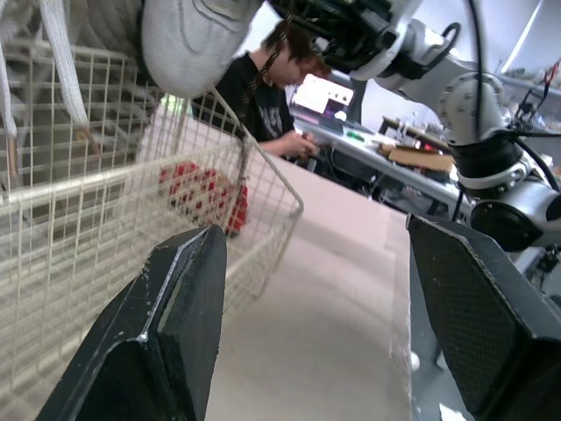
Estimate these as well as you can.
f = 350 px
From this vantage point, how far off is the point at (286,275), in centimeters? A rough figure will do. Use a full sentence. The depth of the point at (286,275) is 39 centimeters.
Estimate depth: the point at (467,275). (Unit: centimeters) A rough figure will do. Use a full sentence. The point at (467,275) sits 7 centimeters from the camera.
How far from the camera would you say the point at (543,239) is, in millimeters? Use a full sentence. From where the picture was taken, the point at (543,239) is about 315 millimeters away.
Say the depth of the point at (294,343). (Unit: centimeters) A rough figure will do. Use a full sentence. Relative to the camera, the point at (294,343) sits at a depth of 30 centimeters.
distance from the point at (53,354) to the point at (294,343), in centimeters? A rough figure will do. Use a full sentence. From the point at (53,354) to the point at (294,343) it is 18 centimeters.
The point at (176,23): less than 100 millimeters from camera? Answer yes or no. no
